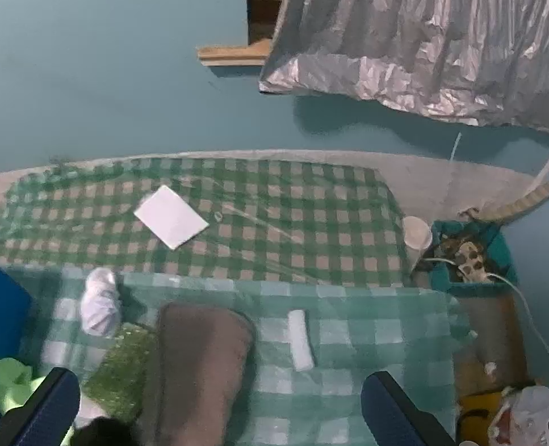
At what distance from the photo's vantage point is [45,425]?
6.8 cm

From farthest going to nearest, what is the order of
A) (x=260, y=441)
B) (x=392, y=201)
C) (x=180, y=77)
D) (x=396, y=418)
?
(x=392, y=201) → (x=180, y=77) → (x=260, y=441) → (x=396, y=418)

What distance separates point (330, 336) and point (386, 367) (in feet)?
0.256

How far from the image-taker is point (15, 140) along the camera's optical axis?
815 millimetres

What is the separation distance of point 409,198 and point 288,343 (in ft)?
2.904

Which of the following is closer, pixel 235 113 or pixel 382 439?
pixel 382 439

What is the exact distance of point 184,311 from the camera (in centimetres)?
36.9

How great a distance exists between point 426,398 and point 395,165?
0.777 metres

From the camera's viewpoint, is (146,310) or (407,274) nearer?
(146,310)

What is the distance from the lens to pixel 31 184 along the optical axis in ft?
2.959

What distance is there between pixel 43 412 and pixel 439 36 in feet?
2.610

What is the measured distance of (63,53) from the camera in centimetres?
63.5

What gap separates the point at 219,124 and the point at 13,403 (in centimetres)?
77.6

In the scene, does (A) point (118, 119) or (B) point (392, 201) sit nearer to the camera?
(A) point (118, 119)

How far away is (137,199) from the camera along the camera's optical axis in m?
0.915

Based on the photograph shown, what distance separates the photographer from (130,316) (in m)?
0.389

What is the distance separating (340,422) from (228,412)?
127 millimetres

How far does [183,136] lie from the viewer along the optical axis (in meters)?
0.903

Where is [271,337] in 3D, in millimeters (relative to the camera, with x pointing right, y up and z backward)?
(-2, -131, -387)

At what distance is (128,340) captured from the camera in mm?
354

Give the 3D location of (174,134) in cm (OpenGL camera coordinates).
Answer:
(-26.0, 24.4, -89.4)

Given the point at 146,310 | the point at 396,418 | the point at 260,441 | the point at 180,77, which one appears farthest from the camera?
the point at 180,77

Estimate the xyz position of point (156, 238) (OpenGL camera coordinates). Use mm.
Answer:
(-290, -35, -834)
